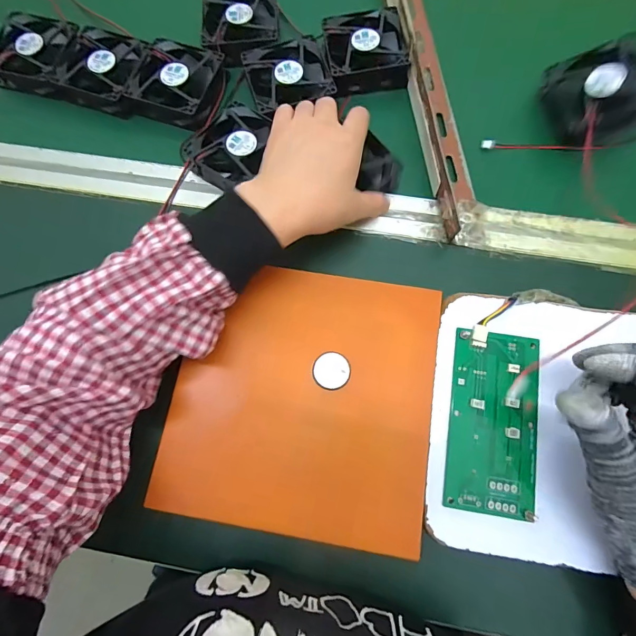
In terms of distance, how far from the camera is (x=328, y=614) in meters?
0.221

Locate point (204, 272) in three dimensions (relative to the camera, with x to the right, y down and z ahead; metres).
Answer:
(-0.074, -0.029, 0.241)

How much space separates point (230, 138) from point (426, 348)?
26.1cm

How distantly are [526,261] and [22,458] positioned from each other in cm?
38.4

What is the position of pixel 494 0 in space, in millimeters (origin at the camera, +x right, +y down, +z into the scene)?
(212, -381, 444)

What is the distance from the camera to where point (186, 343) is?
0.824 feet

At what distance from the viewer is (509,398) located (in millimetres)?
282

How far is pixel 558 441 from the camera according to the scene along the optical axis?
27.5cm

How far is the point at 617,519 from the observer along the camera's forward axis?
0.217 metres

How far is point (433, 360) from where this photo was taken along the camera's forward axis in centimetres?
29.7

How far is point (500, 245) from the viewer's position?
339 mm

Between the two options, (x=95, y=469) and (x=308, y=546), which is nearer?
(x=95, y=469)

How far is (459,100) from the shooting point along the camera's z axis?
0.502m

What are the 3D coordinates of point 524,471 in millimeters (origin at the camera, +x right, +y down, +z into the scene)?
(153, 114, 275)

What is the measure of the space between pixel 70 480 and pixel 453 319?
0.923 feet

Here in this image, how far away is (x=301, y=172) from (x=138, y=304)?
0.143 metres

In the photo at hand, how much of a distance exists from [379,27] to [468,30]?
0.535ft

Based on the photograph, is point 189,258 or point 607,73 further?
point 607,73

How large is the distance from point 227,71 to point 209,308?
0.286 meters

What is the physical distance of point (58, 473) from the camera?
20.4 centimetres

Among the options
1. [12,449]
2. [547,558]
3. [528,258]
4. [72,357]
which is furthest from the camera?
[528,258]

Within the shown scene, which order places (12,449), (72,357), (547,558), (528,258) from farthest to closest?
(528,258) > (547,558) > (72,357) > (12,449)
